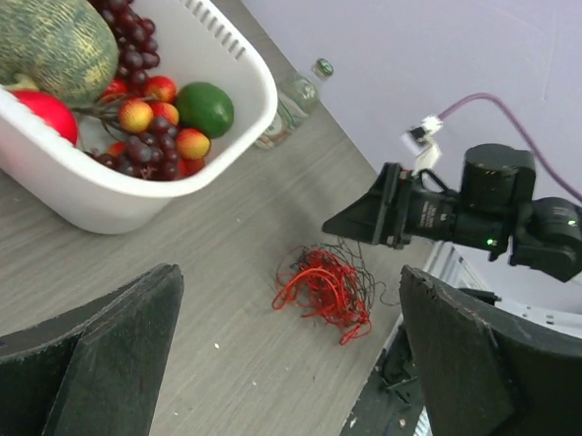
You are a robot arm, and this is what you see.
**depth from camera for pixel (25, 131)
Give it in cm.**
~27.1 cm

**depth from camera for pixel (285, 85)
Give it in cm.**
~55.4 cm

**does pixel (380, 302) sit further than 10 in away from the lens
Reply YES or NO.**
YES

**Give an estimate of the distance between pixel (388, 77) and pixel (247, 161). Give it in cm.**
~35.1 cm

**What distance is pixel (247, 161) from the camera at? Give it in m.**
~0.597 m

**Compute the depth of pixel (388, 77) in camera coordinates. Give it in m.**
~0.749 m

